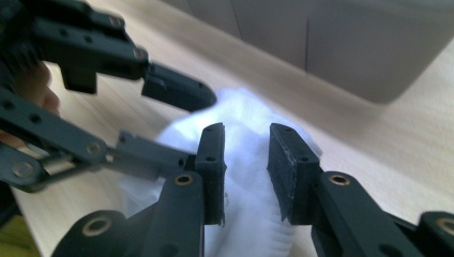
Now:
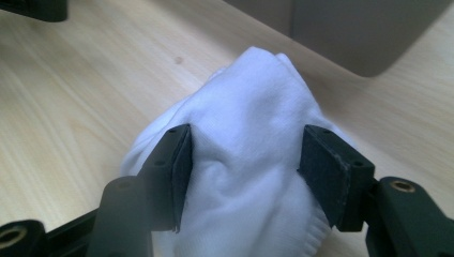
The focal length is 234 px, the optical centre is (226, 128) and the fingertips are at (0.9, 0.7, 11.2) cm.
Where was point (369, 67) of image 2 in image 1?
[381, 95]
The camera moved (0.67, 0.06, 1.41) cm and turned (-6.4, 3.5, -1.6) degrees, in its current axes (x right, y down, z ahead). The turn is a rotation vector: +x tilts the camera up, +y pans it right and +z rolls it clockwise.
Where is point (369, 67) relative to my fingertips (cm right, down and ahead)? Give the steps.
In image 1: (381, 95)
Lens distortion: small
Corrected for the turn = (381, 95) rotated by (6.4, -3.5, 1.6) degrees = (365, 74)
Disparity in y = 74 - 67 = 7 px, too small to triangulate
Depth ≈ 12.0 cm
Right of the camera = (x - centre x) * depth / focal length = (369 - 226) * 12.0 / 234 = 7.3 cm
Down from the camera = (y - centre y) * depth / focal length = (67 - 128) * 12.0 / 234 = -3.1 cm
Offset = (right, down, depth) - fingertips = (7.3, -3.1, 12.0) - (0.9, 0.7, 11.2) = (6.4, -3.8, 0.8) cm
If I closed now, would that point be between the fingertips? no
